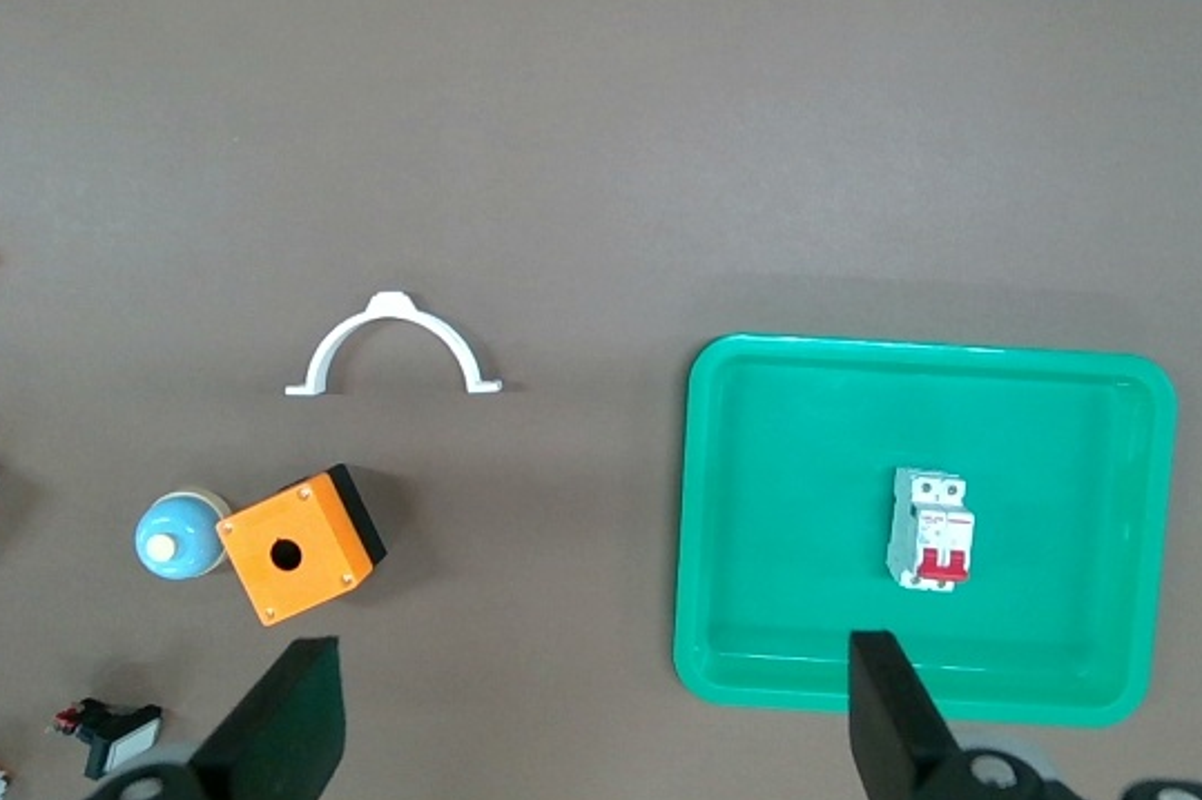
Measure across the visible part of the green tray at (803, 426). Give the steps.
True size ≈ 33.1 cm
Edge pixels: (683, 516), (1162, 544)
Size in pixels = √((1162 − 683)² + (544 − 516)²) = 480 px
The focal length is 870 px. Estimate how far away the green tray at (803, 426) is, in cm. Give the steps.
Depth = focal length × true size / size in pixels = 870 × 33.1 / 480 = 60.0 cm
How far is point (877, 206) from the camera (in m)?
0.60
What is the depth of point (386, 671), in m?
0.64
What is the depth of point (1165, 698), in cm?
62.4
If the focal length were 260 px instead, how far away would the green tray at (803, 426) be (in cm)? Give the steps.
Depth = focal length × true size / size in pixels = 260 × 33.1 / 480 = 17.9 cm
